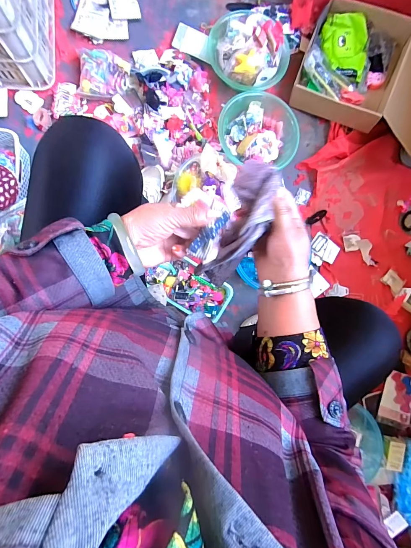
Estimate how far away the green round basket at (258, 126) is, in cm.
81.8
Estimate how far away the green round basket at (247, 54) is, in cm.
79.8
